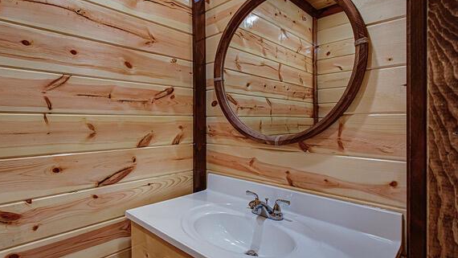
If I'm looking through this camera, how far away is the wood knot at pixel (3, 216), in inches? 31.7 in
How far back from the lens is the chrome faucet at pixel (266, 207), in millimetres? 956 mm
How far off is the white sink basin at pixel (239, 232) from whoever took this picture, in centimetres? 98.8 cm
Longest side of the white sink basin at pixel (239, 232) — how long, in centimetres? 39.6 cm
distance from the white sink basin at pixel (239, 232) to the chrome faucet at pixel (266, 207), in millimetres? 133 mm
